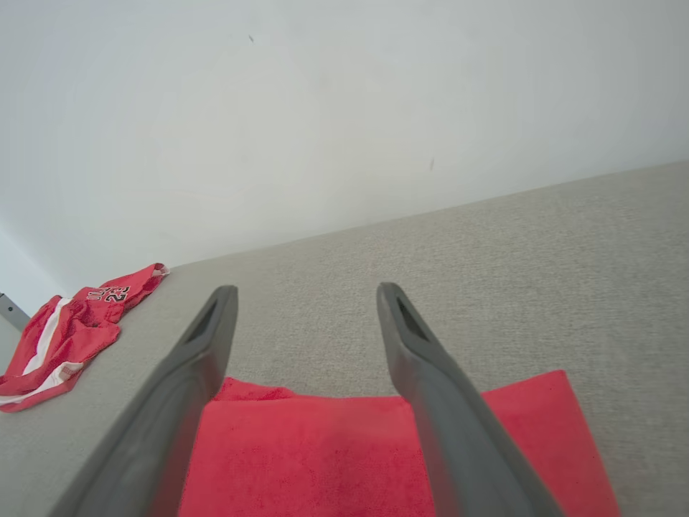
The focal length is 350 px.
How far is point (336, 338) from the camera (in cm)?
26.5
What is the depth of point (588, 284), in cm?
21.3
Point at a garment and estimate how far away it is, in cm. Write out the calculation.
Location: (72, 329)
Endpoints: (0, 409), (120, 277)
Span in the image = sqrt((120 - 0)^2 + (409 - 277)^2) = 178 px
Physical span: about 23.8 cm
Distance from the camera = focal length * physical span / span in the image = 350 * 23.8 / 178 = 46.8 cm
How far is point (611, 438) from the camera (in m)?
0.15
